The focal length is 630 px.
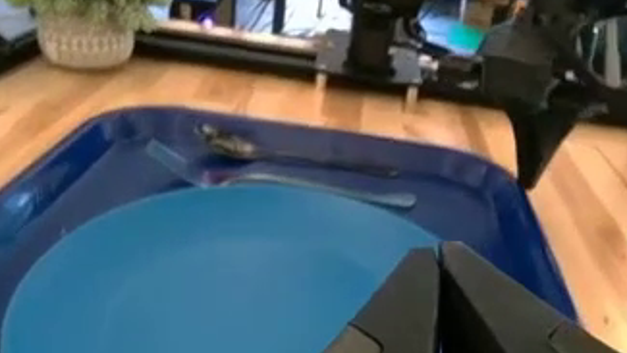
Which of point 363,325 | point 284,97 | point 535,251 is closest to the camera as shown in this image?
point 363,325

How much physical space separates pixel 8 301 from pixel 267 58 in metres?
0.448

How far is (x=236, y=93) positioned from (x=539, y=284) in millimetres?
386

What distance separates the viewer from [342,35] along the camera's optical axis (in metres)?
0.801

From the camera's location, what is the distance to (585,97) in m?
0.460

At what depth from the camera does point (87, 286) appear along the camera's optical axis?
35.7 centimetres

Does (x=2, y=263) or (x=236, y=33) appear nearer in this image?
(x=2, y=263)

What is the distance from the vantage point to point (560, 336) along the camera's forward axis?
0.223 ft

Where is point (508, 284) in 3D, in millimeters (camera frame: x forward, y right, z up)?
(85, 27, -15)

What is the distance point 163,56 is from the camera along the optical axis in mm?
734

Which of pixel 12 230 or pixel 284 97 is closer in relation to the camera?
pixel 12 230

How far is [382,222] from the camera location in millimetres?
423

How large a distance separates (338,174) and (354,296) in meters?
0.160

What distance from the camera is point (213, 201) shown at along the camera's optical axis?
16.93 inches

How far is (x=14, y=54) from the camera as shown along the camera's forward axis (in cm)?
65.5

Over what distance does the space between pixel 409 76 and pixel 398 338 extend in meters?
0.669

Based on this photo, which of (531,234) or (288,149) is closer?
(531,234)

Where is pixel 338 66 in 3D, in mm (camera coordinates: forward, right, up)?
(714, 30, 126)

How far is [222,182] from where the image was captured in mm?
484

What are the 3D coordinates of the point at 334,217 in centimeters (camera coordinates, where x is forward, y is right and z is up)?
(43.3, 1.6, -2.8)

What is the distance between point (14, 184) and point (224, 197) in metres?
0.128

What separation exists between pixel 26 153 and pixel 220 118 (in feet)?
0.488

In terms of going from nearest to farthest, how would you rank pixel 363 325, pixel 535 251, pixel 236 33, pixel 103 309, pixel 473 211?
pixel 363 325, pixel 103 309, pixel 535 251, pixel 473 211, pixel 236 33
